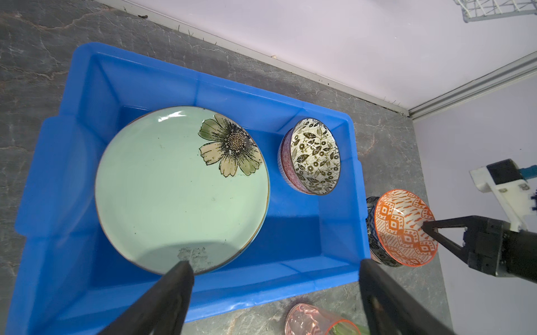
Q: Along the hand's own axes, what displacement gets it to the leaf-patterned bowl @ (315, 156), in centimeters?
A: 9 cm to the right, 6 cm down, 26 cm forward
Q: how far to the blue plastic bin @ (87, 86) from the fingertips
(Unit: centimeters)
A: 23 cm
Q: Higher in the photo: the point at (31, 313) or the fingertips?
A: the fingertips
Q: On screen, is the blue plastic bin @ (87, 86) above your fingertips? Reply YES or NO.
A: YES
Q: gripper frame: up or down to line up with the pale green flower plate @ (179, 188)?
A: down
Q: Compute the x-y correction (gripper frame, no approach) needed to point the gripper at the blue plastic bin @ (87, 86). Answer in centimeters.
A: 17 cm to the left, 7 cm up
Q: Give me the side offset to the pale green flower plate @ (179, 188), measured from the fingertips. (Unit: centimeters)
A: 12 cm to the left
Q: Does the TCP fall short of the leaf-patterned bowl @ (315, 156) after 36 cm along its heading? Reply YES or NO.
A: NO
